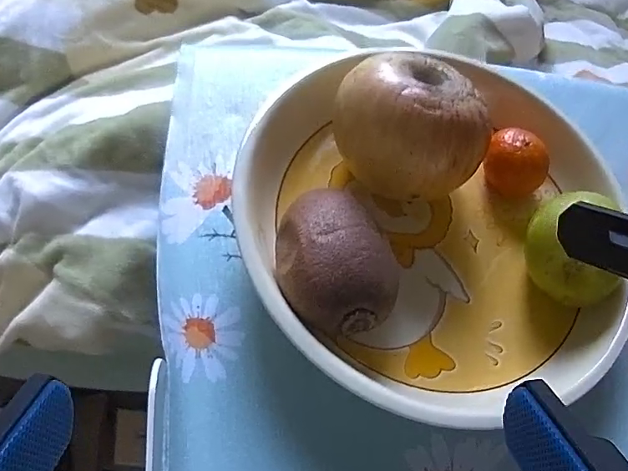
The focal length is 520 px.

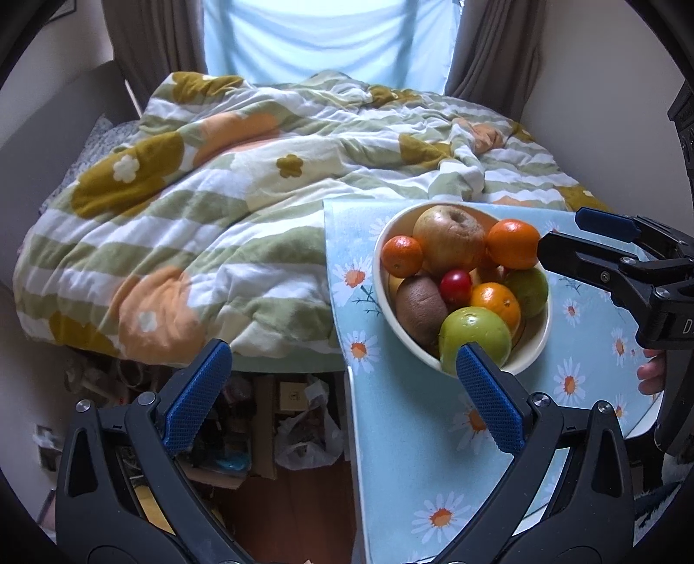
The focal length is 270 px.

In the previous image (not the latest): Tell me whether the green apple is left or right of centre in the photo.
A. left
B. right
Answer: B
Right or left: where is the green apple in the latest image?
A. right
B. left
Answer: A
